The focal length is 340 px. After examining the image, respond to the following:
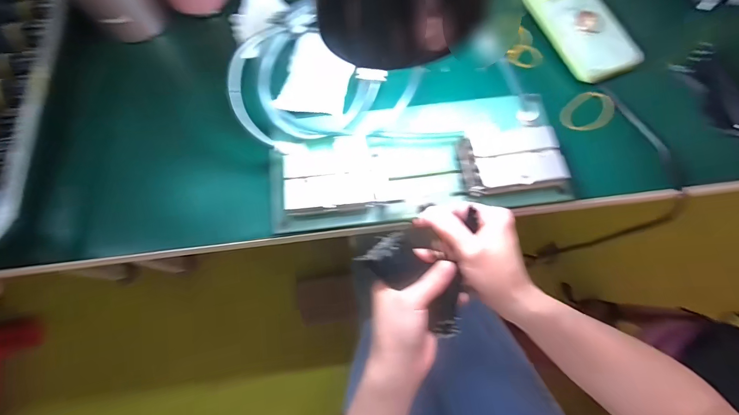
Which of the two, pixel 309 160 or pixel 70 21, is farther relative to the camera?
pixel 70 21

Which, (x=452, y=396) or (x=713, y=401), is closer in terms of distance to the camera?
(x=713, y=401)

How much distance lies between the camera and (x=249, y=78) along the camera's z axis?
0.303 meters

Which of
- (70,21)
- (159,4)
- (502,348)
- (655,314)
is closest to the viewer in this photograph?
(70,21)

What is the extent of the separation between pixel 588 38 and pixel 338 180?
0.313 metres

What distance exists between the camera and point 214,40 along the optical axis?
0.466 metres

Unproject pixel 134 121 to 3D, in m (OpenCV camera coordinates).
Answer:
(-0.302, -0.110, 0.443)

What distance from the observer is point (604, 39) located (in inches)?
14.65

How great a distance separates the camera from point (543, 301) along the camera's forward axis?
29.5 centimetres

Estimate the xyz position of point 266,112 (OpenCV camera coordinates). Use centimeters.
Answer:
(-9.4, -8.7, 31.4)

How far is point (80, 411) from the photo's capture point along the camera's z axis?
38.23 inches

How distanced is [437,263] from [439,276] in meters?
0.012

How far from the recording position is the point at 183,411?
115.7 centimetres

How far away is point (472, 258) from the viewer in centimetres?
28.3

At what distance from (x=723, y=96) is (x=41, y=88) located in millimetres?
683

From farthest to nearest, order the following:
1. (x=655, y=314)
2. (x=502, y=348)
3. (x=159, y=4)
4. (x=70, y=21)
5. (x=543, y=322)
1. (x=655, y=314)
2. (x=502, y=348)
3. (x=159, y=4)
4. (x=70, y=21)
5. (x=543, y=322)

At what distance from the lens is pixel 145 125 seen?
45.7cm

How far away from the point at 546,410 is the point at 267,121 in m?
0.489

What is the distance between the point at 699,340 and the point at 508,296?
1.623 ft

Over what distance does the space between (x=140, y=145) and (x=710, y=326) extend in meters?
0.875

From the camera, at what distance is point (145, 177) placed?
470mm

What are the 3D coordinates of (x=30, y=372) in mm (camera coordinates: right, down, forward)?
(-936, 455, 950)
